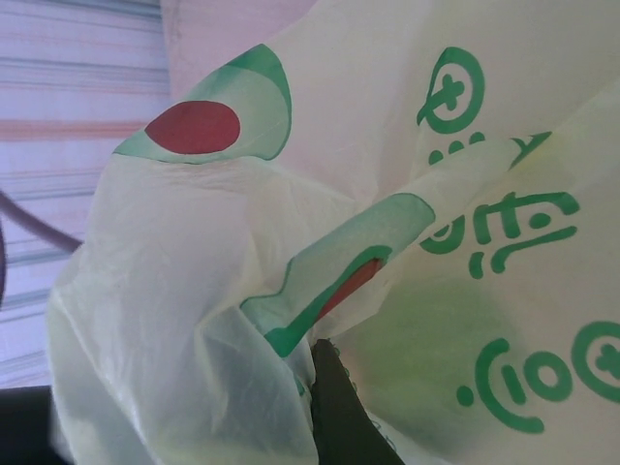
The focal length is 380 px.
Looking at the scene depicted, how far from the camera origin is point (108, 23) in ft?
2.28

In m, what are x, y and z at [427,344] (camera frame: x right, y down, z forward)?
(0.077, 0.074, 0.246)

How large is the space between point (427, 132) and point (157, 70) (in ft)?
2.23

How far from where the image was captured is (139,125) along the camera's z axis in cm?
74.0

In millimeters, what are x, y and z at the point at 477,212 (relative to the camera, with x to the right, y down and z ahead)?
(96, -10, 216)

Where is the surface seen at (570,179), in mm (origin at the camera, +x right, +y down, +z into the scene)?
(126, -24, 182)

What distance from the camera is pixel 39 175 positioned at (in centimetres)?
66.7

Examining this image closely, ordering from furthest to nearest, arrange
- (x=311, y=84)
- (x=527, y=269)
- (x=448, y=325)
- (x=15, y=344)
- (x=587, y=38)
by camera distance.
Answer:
(x=15, y=344), (x=311, y=84), (x=448, y=325), (x=527, y=269), (x=587, y=38)

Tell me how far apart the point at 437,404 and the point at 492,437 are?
3.4 centimetres

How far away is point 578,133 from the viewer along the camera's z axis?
0.589 ft

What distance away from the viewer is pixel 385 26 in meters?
0.25

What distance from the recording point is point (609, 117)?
0.551ft

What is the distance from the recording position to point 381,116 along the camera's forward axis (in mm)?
255

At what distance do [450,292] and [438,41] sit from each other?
15.0 cm

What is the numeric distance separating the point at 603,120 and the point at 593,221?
0.150 feet

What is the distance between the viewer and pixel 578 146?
0.18 m

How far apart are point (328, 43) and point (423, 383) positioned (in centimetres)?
24.2

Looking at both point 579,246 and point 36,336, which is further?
point 36,336

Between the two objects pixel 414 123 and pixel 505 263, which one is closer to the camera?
pixel 505 263

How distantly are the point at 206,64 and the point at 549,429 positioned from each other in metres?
0.57

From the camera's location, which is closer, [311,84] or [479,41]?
[479,41]

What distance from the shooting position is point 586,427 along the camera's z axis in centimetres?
18.5

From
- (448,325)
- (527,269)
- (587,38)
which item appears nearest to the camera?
(587,38)
